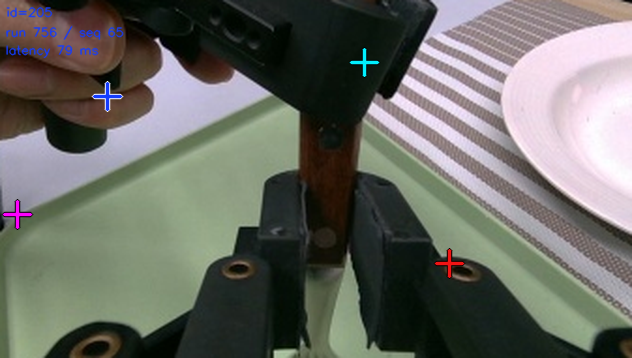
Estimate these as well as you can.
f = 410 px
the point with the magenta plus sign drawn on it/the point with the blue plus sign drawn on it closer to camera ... the point with the blue plus sign drawn on it
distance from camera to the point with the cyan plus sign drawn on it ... 8.4 centimeters
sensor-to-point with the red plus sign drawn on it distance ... 7.1 centimeters
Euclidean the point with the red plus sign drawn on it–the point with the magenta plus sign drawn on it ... 33.3 centimeters
